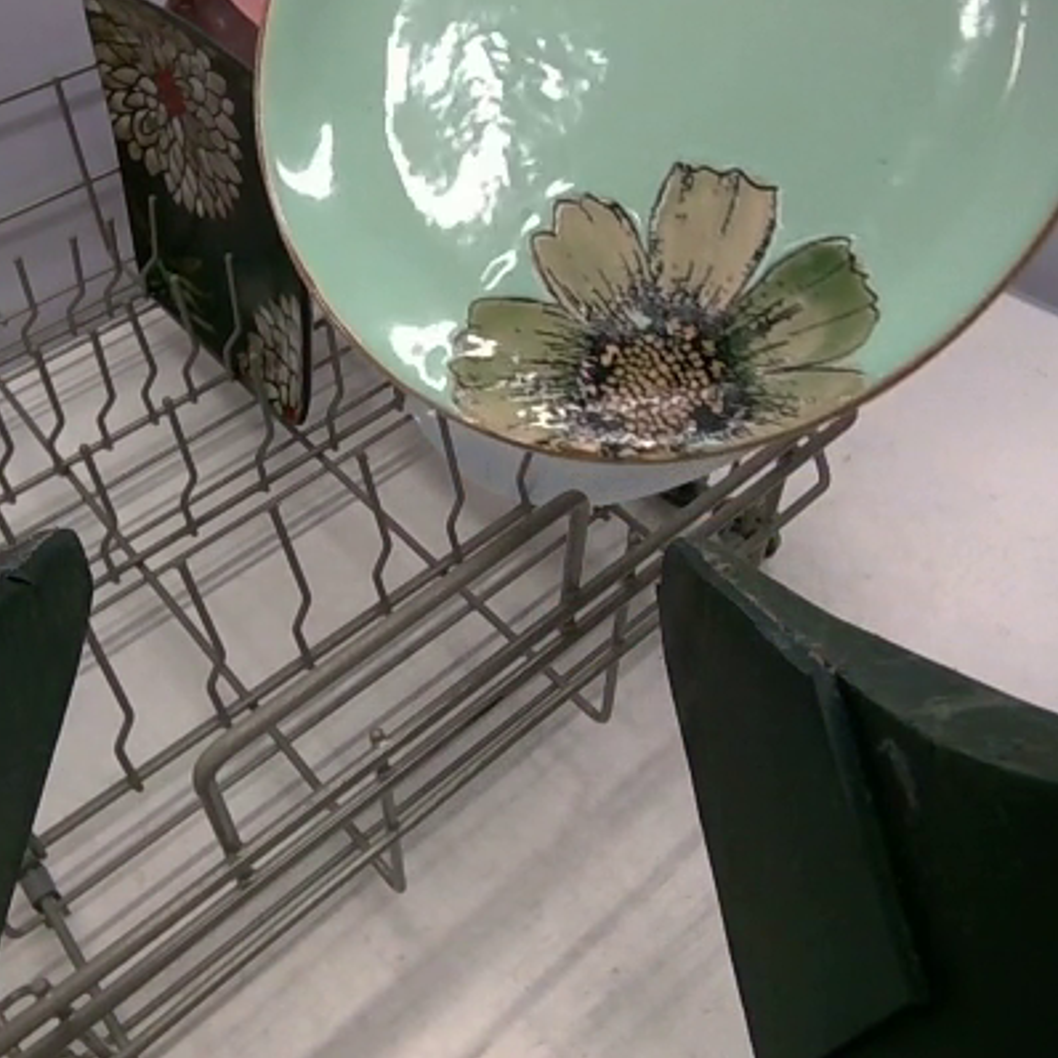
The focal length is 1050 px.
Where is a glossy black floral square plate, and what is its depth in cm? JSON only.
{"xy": [179, 99], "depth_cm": 53.6}
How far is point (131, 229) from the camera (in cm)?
63.3
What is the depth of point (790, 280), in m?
0.24
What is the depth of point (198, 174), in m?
0.56
